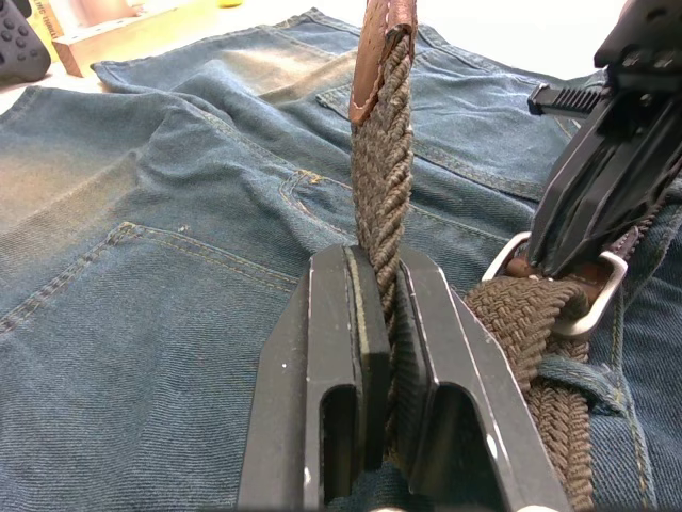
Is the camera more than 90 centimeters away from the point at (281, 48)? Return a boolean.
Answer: false
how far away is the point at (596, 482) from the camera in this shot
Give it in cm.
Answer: 10.6 centimeters
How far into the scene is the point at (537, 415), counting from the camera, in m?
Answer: 0.114 meters
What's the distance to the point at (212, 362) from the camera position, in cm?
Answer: 17.9 centimeters
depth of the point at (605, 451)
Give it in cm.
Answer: 11.1 centimeters
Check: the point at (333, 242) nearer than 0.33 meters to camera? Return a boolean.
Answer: true
